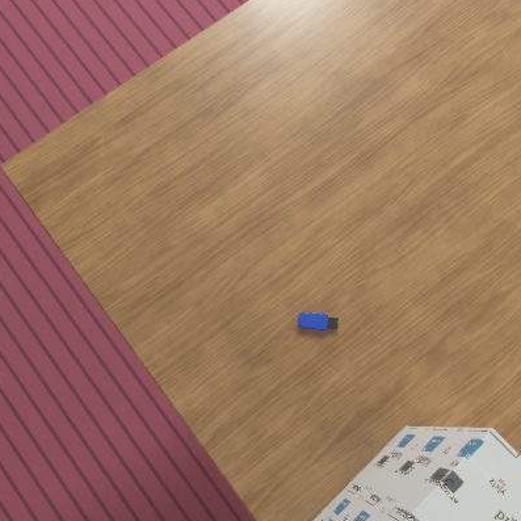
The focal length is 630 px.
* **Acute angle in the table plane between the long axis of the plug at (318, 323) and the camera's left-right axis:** 5°
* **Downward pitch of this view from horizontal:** 75°
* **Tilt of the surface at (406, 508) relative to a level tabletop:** 89°
